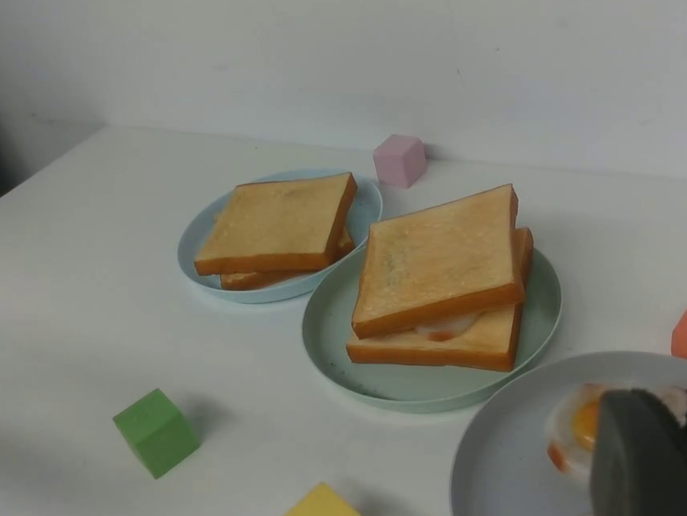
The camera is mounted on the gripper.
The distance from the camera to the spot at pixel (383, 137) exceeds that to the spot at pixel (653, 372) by 30.4 centimeters.
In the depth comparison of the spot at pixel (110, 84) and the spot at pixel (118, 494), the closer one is the spot at pixel (118, 494).
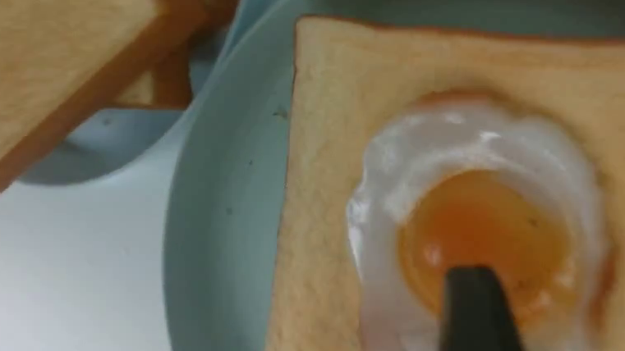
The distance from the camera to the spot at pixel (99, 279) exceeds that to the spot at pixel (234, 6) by 5.0 centimeters.
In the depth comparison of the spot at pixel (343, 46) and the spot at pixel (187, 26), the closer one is the spot at pixel (343, 46).
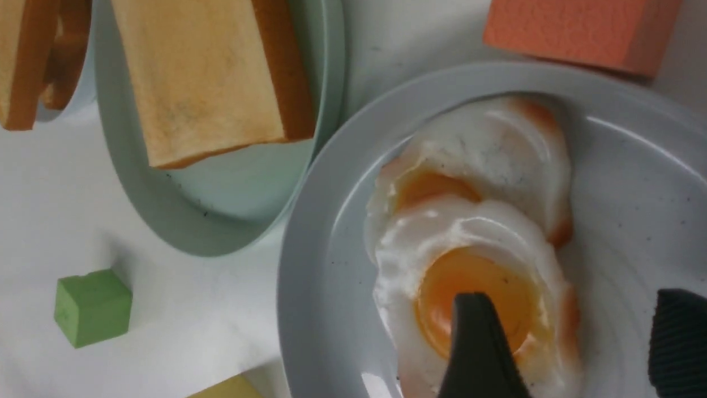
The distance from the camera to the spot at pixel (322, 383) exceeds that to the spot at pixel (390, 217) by 3.6 centimeters.
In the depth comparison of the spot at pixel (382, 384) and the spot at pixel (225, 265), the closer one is the spot at pixel (382, 384).
